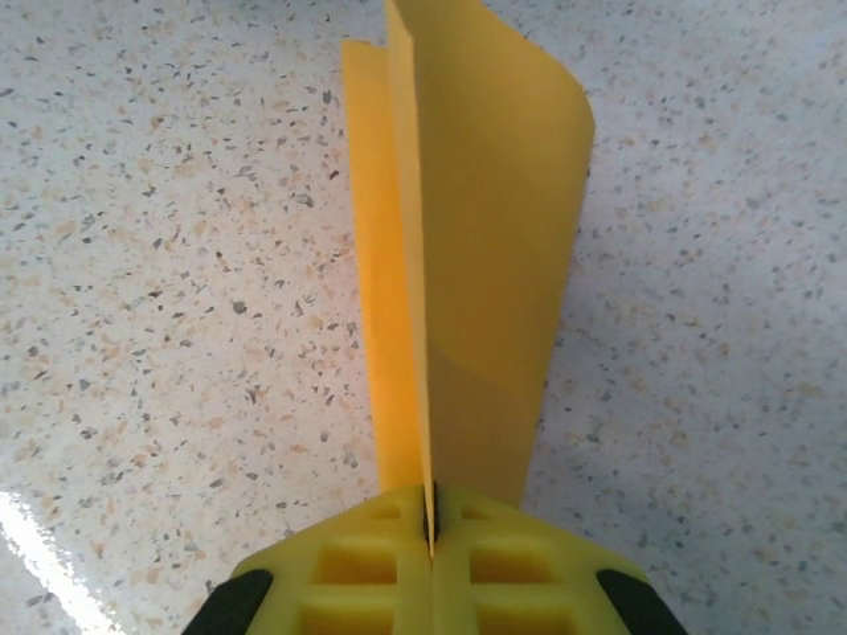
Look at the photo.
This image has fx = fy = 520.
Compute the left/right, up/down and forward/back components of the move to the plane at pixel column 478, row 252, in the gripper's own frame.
0.013 meters right, 0.027 meters up, 0.067 meters forward
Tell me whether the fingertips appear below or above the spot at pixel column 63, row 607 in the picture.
above
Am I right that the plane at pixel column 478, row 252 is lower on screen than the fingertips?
no
